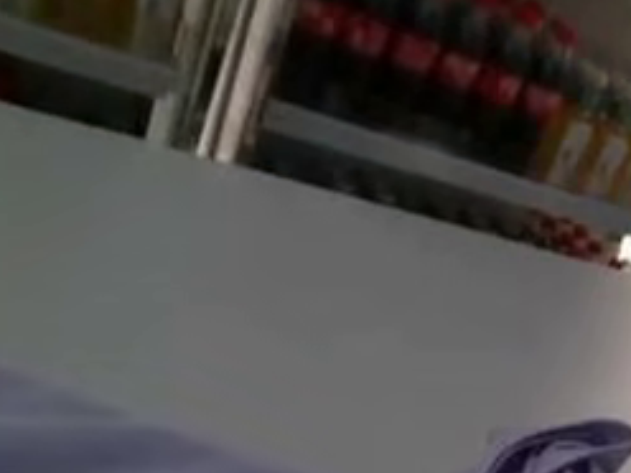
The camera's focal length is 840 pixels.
Query: Is the camera closer to the point at <39, 80> than to the point at <1, 342>?
Result: nope
Query: What's the depth of the point at <316, 34> in this frame? Tell me briefly.
Result: Somewhere near 44.5 in.
Query: From the camera's viewpoint, is the point at <263, 57> closer in than the point at <57, 204>?
Result: nope
Query: what is distance of the point at <418, 301> to the camera
Answer in a sentence.
Result: That's 20.1 in.
Query: Let me know the depth of the point at <360, 171>. Answer in a sentence.
Result: I'd estimate 55.8 in.
Query: Find the real distance, not the image one, between the point at <57, 204> and the point at <1, 342>. Answer in a sentence.
Result: They're about 5.4 in apart.
